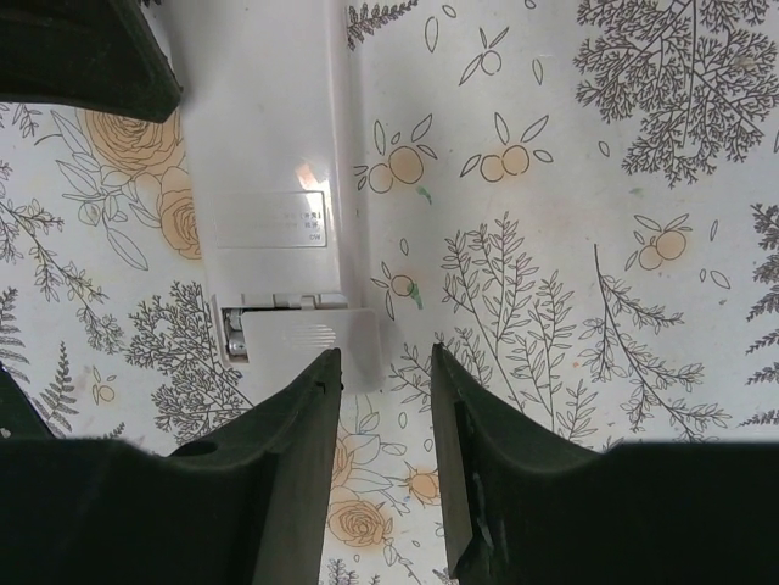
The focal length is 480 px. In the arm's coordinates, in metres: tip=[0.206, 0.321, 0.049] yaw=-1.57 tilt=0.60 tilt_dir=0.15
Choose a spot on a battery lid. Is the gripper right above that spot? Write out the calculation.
Battery lid: pixel (285, 340)
Going straight down, the gripper lands at: (396, 323)
Gap right in the image ~ -0.037 m
Gap up in the image ~ -0.001 m
Image right, in the arm's axes = (cos(yaw), sin(yaw)) = (cos(-1.57), sin(-1.57)) = (0.001, -1.000)
Image up, in the arm's axes = (-sin(yaw), cos(yaw)) = (1.000, 0.001)
Move = gap right * image right + gap up * image up = -0.037 * (0.001, -1.000) + (-0.001) * (1.000, 0.001) = (-0.001, 0.037) m
Target = tip + move = (0.206, 0.321) + (-0.001, 0.037) = (0.205, 0.358) m
Length of the move = sqrt((-0.001)**2 + 0.037**2) = 0.037 m
Lined up (within 0.02 m)? 0.037 >= 0.02, so no
